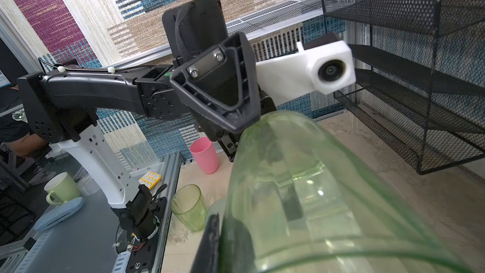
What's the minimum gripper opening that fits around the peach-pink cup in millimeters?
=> 72mm.
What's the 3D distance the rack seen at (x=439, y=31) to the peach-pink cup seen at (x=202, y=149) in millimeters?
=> 596mm.
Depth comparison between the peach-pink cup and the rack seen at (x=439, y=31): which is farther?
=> The peach-pink cup.
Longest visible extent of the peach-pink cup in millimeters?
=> 119mm.
